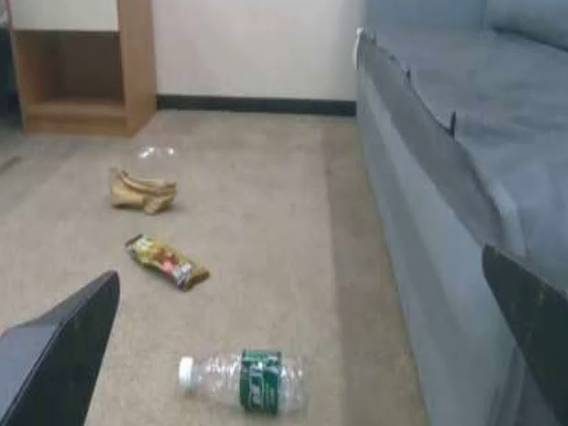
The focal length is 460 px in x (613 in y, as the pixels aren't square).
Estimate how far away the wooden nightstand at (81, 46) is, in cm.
159.2
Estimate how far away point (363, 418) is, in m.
0.637
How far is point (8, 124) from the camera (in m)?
1.695
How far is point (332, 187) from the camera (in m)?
1.284
